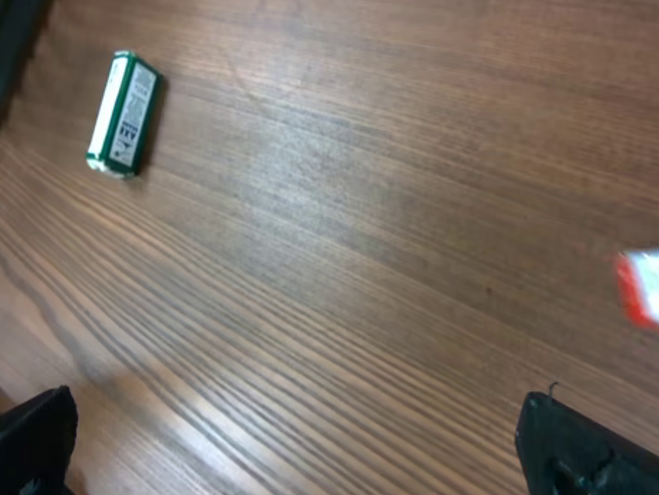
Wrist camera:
Prompt: How far is point (x=303, y=421) from where the picture was taken?
Response: Around 29.7 centimetres

Prompt: What's the distance from my viewpoint to point (x=580, y=341)?
Response: Around 24.8 centimetres

Prompt: Depth to point (x=44, y=400), please.
Response: Around 8.2 centimetres

Prompt: Any idea how far point (x=44, y=400) is from point (x=580, y=341)?
Response: Around 24.8 centimetres

Prompt: From this vantage point, how far off is point (x=302, y=385)?
Response: Around 30.0 centimetres

Prompt: How far does point (x=403, y=141) lie from the point of view of this shot?
Response: Around 30.0 centimetres

Prompt: Need depth of point (x=338, y=366) from the camera.
Response: Around 29.4 centimetres

Prompt: Say how far point (x=243, y=302) is from point (x=302, y=385).
Response: Around 7.2 centimetres

